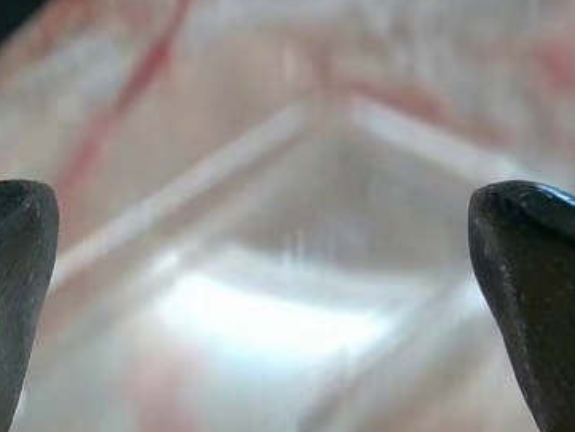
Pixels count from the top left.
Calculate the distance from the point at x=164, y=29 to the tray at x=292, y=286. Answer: 23.4 cm
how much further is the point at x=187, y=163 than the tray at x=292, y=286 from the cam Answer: 6.3 cm
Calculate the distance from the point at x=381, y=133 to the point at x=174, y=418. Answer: 13.0 cm
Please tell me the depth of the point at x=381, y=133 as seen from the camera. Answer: 25.1 cm
